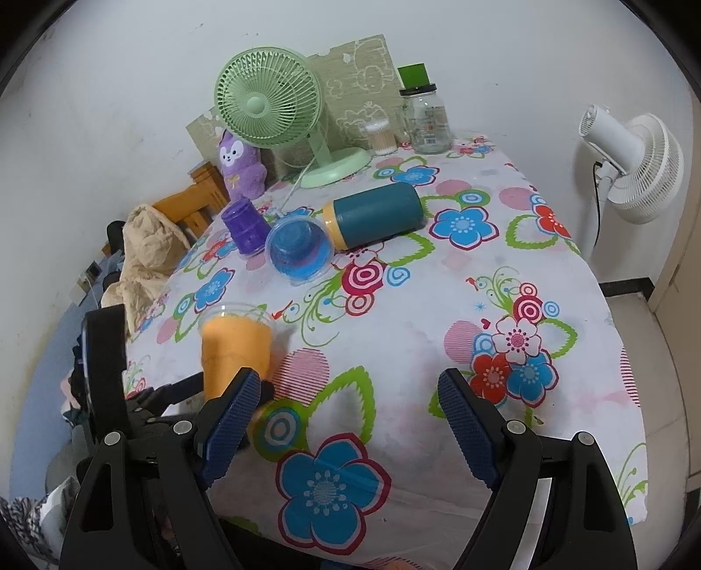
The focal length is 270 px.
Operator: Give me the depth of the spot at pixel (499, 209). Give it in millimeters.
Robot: about 282 mm
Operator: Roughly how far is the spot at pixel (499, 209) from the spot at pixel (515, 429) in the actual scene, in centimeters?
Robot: about 29.5 cm
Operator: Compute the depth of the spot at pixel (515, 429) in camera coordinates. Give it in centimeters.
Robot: about 6.7 cm
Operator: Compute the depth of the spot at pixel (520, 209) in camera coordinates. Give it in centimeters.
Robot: about 26.8 cm
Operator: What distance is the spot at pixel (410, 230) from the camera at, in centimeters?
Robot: about 31.1 cm
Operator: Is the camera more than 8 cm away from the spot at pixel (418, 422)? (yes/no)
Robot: yes
